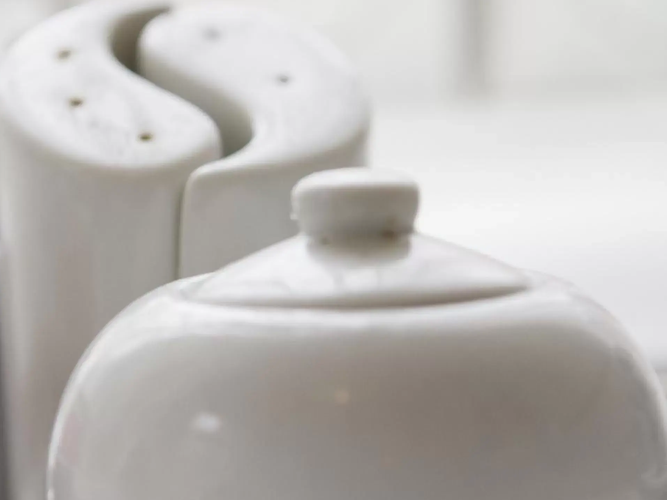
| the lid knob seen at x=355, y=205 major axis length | 21 mm. |
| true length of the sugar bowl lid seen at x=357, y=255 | 55 mm. |
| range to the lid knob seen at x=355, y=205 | 384 mm. |
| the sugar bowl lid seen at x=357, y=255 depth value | 385 mm. |
